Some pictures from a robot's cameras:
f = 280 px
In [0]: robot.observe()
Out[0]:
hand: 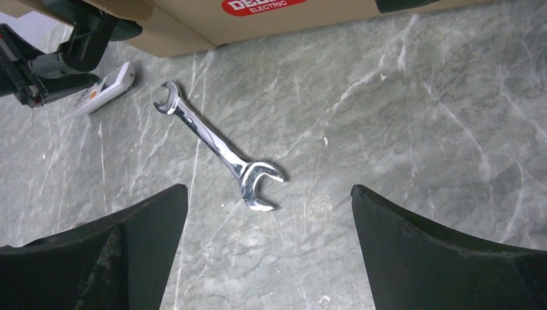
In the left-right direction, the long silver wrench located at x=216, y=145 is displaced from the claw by 2.4 inches to the left.
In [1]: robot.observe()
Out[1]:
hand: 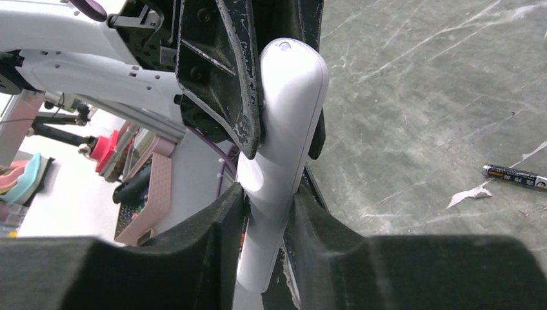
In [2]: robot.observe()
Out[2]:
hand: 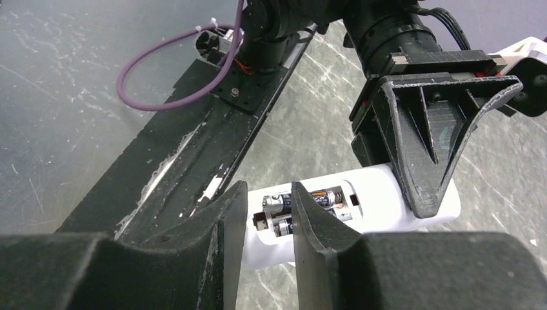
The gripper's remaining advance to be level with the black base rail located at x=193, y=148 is 5.8 inches.
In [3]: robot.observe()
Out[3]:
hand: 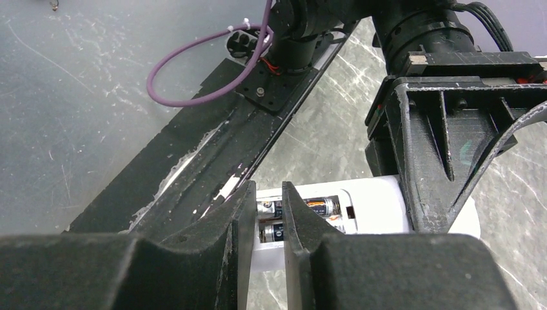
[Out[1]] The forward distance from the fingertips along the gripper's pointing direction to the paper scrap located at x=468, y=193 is 1.6 inches.
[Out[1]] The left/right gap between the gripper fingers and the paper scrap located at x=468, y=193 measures 6.4 inches to the right.
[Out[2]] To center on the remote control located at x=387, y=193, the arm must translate right.
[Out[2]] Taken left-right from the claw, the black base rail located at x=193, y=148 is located 4.0 inches to the left.
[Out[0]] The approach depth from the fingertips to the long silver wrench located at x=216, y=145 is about 4.8 inches.
